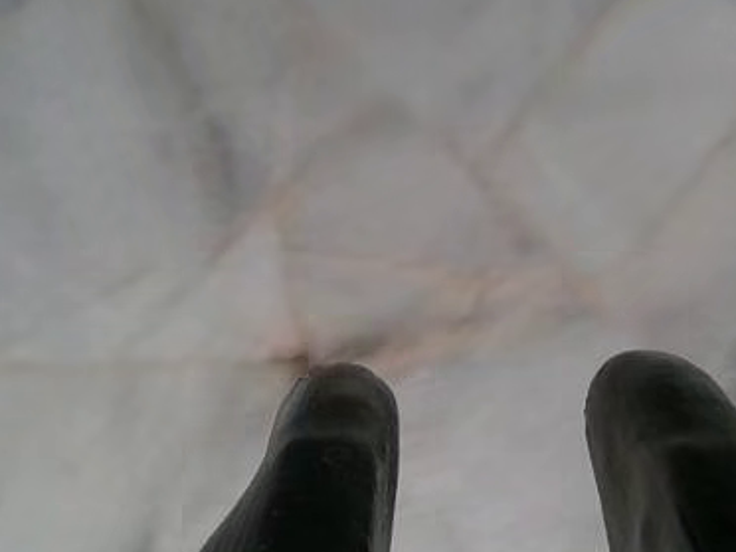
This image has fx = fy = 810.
Estimate the camera's range to the spot at pixel column 521, row 181. Measure in cm. Digits only. 66.8
dist the spot at pixel column 370, row 299 to the spot at pixel column 398, row 254 (cm)? Digits only. 4.4
In this photo, does the spot at pixel column 335, row 97 lie less than 28 centimeters from the point the shot was taken from? No
How long would a straight line from the spot at pixel column 521, row 181 to the spot at pixel column 119, row 367 be (cm)? Digits only. 38.4
Give me the range from the camera to the spot at pixel column 370, row 299. Measure in cm. Digits only. 67.9
How much distance separates the camera from the spot at pixel column 610, row 276 (cm)? Digits only. 64.3
